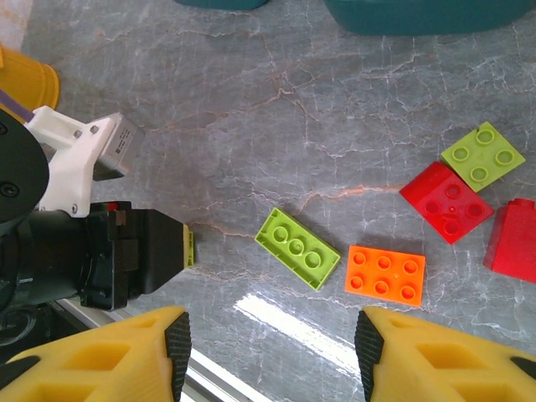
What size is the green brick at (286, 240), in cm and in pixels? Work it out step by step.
Physical size ≈ 6.4 cm
Endpoints: (263, 223), (329, 273)
Size in pixels = √((329 − 263)² + (273 − 223)²) = 83 px
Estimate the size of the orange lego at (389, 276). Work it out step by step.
Physical size ≈ 4.6 cm
Endpoints: (348, 270), (422, 281)
Size in pixels = √((422 − 348)² + (281 − 270)²) = 75 px
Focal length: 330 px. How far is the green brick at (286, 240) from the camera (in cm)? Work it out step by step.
Depth = focal length × physical size / size in pixels = 330 × 6.4 / 83 = 25.4 cm
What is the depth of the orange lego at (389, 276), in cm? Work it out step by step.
Depth = focal length × physical size / size in pixels = 330 × 4.6 / 75 = 20.2 cm
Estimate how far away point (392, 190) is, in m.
0.23
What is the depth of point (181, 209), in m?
0.32
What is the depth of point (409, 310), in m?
0.22
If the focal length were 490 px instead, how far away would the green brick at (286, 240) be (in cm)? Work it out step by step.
Depth = focal length × physical size / size in pixels = 490 × 6.4 / 83 = 37.8 cm
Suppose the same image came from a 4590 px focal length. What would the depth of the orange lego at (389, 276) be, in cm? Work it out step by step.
Depth = focal length × physical size / size in pixels = 4590 × 4.6 / 75 = 281.5 cm
